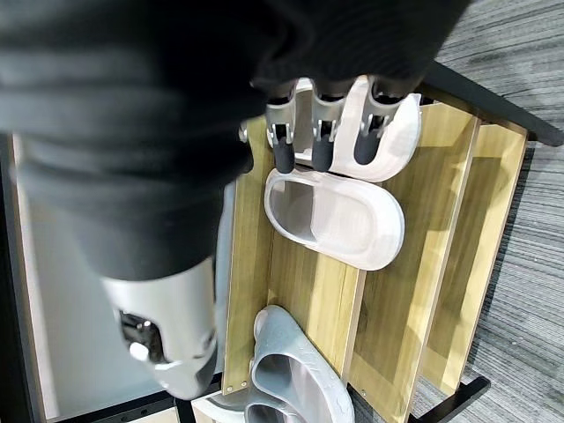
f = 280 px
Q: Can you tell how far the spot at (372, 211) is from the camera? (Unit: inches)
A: I'd estimate 10.9 inches.
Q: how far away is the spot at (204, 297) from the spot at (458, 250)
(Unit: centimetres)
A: Looks like 61.9 centimetres.
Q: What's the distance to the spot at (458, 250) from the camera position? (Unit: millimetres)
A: The spot at (458, 250) sits about 546 millimetres away.
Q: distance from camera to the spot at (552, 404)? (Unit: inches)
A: Maybe 19.5 inches.
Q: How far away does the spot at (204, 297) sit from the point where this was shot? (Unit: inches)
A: Depth: 2.6 inches.
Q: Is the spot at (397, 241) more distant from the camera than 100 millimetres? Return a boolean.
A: true
